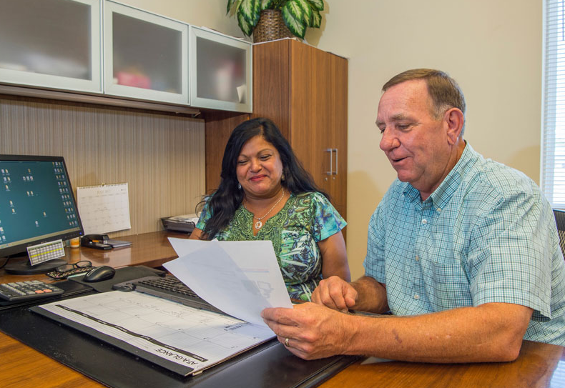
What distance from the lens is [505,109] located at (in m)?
2.47

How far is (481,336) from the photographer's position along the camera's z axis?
30.0 inches

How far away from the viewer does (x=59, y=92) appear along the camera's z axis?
74.4 inches

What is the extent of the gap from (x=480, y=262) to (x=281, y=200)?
1.00 metres

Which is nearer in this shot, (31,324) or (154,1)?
(31,324)

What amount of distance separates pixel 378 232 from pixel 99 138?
166 centimetres

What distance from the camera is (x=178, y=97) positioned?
2227 mm

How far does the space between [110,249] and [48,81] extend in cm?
81

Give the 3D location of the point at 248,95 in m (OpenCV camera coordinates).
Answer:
(-0.21, -0.62, 2.67)

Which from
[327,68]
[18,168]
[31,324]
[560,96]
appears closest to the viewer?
[31,324]

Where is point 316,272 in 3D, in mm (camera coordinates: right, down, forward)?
(135, 314, 1697)

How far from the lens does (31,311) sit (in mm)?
1032

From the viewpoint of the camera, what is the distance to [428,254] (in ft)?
3.43

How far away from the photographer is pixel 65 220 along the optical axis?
5.89 ft

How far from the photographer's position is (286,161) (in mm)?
1888

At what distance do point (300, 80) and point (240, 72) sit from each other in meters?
0.38

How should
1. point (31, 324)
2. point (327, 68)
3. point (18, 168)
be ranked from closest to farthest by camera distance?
point (31, 324), point (18, 168), point (327, 68)

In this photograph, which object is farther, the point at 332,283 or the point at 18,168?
the point at 18,168

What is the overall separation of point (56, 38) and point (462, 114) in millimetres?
1637

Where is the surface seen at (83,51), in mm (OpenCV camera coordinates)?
(-869, -621, 1848)

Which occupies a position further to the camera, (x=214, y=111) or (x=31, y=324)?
(x=214, y=111)

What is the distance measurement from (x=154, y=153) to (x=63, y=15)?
0.93 m

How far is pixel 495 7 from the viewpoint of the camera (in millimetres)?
2462
